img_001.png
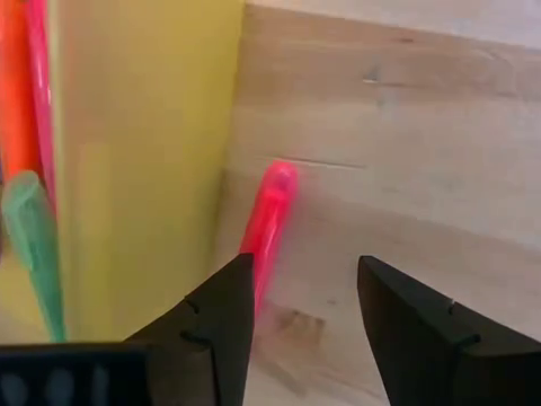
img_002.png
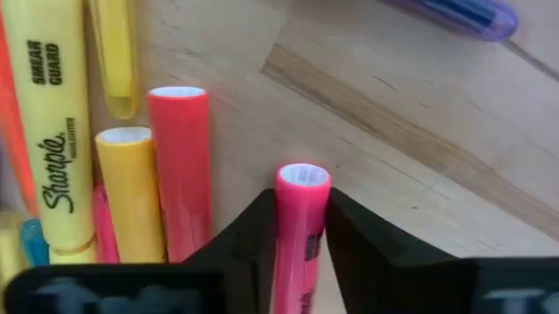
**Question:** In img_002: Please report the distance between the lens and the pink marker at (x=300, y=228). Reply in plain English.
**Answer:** Roughly 93 millimetres.

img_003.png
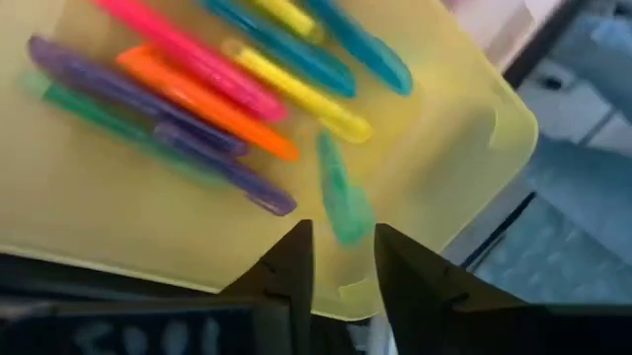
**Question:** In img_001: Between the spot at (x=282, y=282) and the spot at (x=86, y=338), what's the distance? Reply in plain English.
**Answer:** Close to 60 millimetres.

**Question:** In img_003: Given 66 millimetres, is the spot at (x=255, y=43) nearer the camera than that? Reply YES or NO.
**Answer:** NO

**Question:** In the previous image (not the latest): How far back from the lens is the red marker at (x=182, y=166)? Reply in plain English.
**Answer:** About 90 millimetres from the camera.

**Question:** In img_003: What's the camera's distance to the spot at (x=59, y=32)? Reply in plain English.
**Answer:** I'd say 119 millimetres.

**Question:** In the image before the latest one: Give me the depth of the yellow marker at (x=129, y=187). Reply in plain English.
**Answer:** Roughly 92 millimetres.

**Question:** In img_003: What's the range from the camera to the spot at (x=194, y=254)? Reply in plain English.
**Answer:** It's 187 millimetres away.

